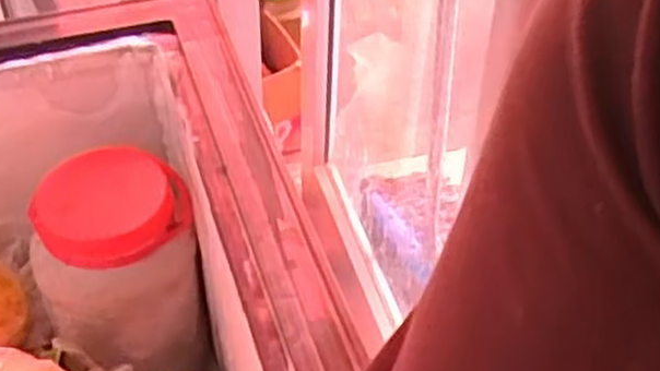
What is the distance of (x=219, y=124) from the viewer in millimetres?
822

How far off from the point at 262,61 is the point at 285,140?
24.7cm

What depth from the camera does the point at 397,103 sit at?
191.5cm

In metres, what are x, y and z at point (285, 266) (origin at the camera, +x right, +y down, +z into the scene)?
(-0.035, 0.063, 0.674)

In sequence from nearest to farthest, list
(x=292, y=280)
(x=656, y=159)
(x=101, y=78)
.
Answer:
(x=656, y=159) < (x=292, y=280) < (x=101, y=78)

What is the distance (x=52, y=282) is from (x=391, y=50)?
3.498ft

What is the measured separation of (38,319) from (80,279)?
194 mm

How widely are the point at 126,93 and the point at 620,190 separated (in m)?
0.813

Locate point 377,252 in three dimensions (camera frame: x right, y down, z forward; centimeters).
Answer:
(7.5, 10.8, 140.5)

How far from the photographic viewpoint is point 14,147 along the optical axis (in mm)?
959

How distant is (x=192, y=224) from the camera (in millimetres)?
906

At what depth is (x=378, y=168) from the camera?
1961 mm

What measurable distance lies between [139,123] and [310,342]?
46.7cm

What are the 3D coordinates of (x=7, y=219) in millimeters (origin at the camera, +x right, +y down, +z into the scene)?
(-382, 40, 997)

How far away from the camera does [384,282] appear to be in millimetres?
1368

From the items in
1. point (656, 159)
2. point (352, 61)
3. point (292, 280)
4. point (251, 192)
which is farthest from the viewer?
point (352, 61)

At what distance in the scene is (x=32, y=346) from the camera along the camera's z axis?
0.981 metres

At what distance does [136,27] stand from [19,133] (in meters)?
0.179

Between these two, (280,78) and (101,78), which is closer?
(101,78)

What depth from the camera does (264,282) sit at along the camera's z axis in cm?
66.7

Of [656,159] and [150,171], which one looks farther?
[150,171]

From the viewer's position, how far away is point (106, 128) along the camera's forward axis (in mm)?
985
